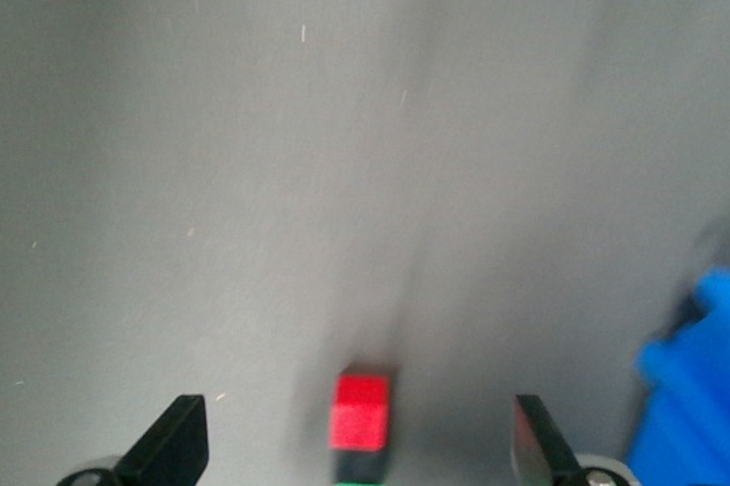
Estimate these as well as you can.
Give me the width of the red cube located at x=360, y=407, please. Measure in mm. Answer in JSON. -> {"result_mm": 38}
